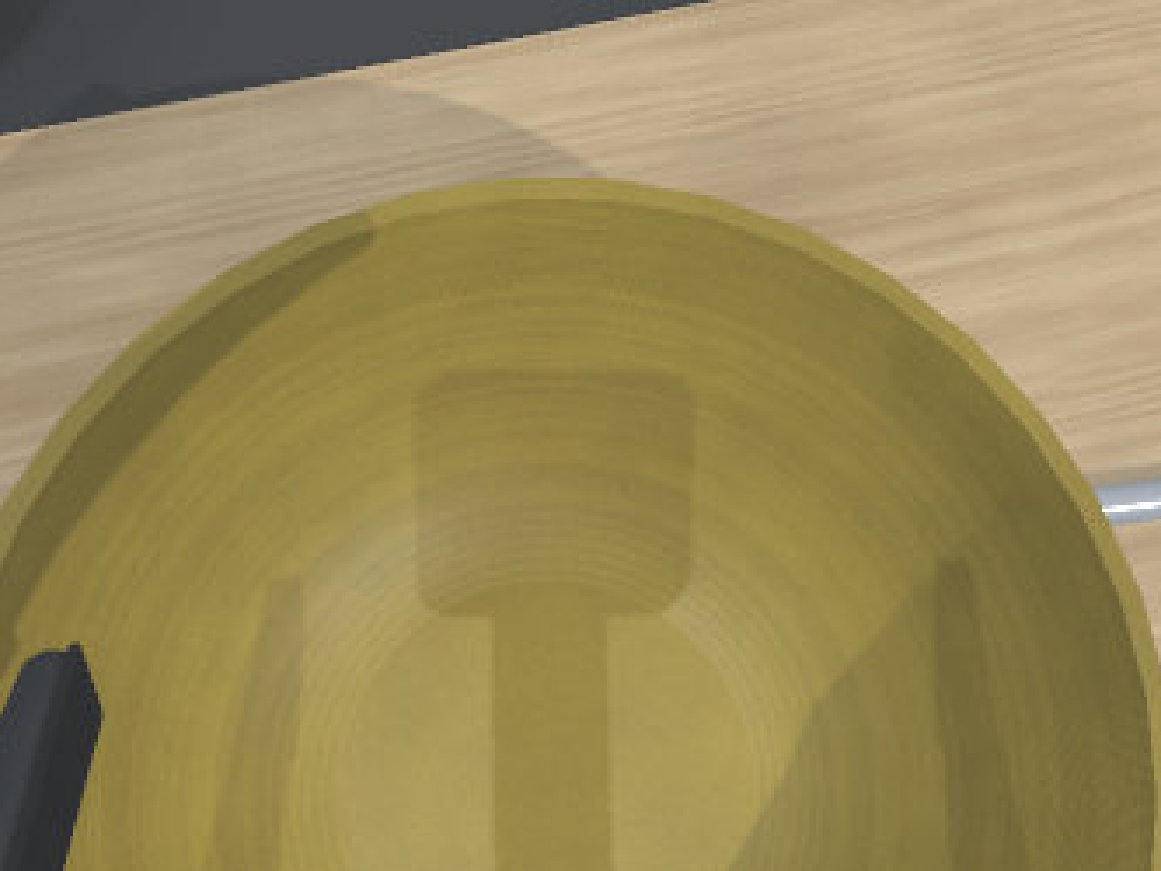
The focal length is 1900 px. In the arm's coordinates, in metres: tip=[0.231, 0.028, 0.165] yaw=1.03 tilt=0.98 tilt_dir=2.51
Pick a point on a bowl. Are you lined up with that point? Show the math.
Bowl: at (570, 743)
Going straight down, the gripper lands at: (539, 775)
Error right in the image ≈ 0.004 m
Error up in the image ≈ 0.005 m
Image right, in the arm's axes = (cos(yaw), sin(yaw)) = (cos(1.03), sin(1.03)) = (0.515, 0.857)
Image up, in the arm's axes = (-sin(yaw), cos(yaw)) = (-0.857, 0.515)
Move = error right · image right + error up · image up = 0.004 · (0.515, 0.857) + 0.005 · (-0.857, 0.515) = (-0.002, 0.006) m
Goal = tip + move = (0.231, 0.028) + (-0.002, 0.006) = (0.229, 0.034) m
Distance to move = √((-0.002)² + 0.006²) = 0.006 m
Lined up (within 0.02 m)? 0.006 < 0.02, so yes
